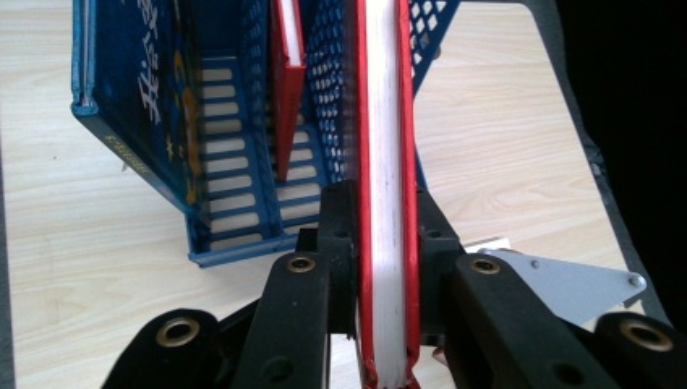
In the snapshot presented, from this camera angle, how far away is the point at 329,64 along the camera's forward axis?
0.380 m

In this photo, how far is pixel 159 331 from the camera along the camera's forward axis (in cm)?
6.0

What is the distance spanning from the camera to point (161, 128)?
0.204 m

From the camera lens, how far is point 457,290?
0.238ft

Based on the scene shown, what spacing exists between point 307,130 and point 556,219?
1.339 ft

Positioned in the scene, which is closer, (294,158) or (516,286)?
(516,286)

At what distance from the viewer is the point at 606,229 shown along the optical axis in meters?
0.569

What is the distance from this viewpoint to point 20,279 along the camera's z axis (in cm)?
34.0

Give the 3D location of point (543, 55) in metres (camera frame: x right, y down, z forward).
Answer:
(0.361, -0.248, 0.627)

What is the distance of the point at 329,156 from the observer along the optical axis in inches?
16.87

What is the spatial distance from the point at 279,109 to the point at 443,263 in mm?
216

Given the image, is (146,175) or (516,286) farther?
(146,175)

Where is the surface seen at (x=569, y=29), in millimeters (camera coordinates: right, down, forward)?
(807, -584, 1240)

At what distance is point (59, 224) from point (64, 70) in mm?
176

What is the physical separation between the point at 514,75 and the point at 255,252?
516 mm

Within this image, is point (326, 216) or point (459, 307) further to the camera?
point (326, 216)

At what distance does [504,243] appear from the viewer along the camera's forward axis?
1.636 feet
